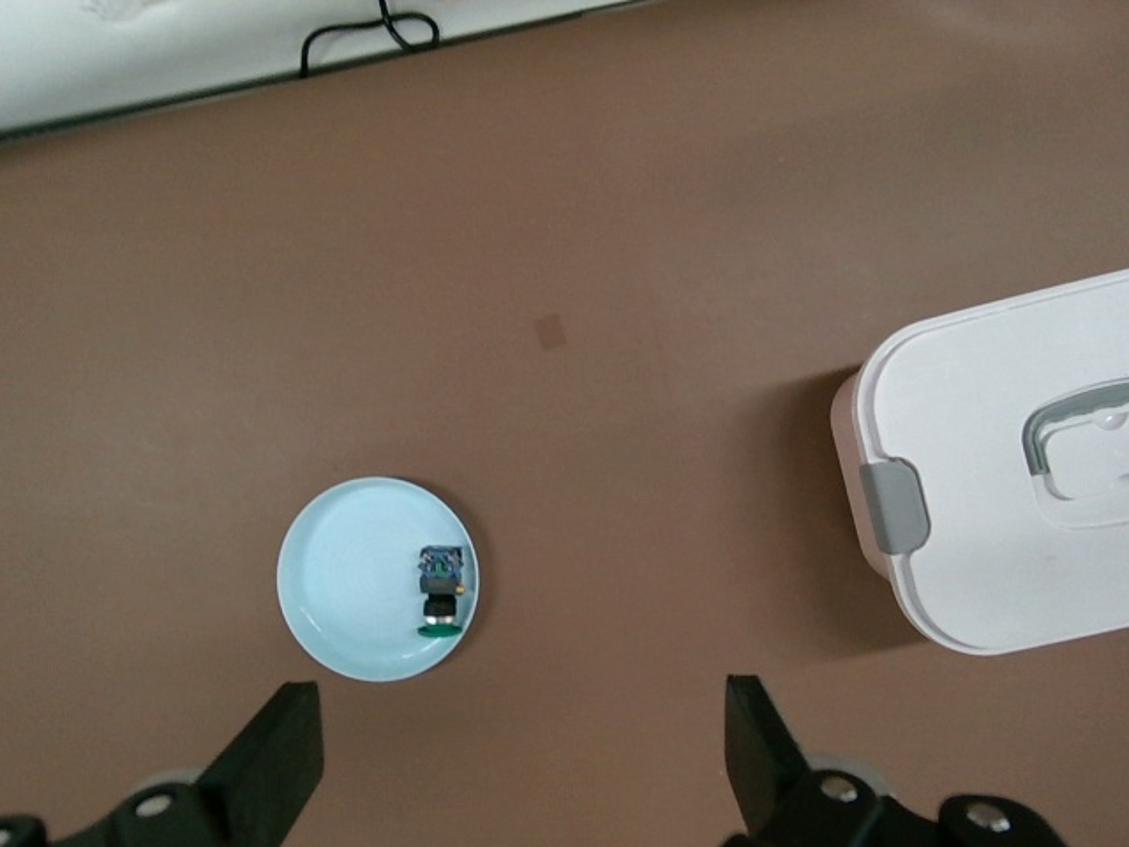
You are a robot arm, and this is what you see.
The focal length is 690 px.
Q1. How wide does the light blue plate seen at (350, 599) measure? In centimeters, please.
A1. 18.4 centimeters wide.

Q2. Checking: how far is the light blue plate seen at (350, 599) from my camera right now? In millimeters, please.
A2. I'd say 636 millimeters.

